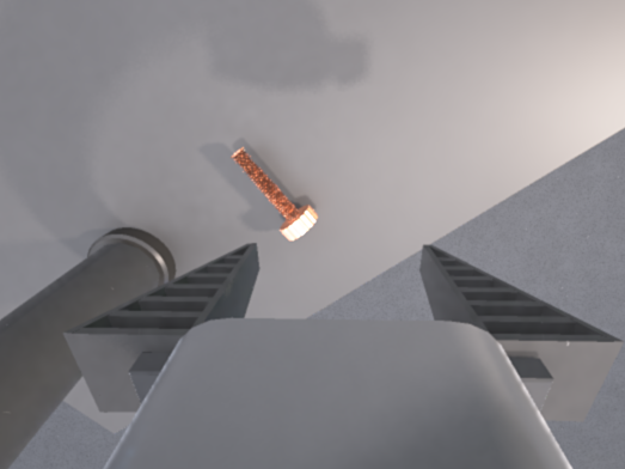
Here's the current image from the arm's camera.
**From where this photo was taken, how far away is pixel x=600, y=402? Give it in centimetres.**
157.4

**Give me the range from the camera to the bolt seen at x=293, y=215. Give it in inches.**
12.5

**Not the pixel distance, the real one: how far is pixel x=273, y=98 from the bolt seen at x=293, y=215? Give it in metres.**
0.110

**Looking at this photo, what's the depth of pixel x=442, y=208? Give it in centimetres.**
32.3

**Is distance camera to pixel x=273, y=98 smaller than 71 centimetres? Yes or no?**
yes

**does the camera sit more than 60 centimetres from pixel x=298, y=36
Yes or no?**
no

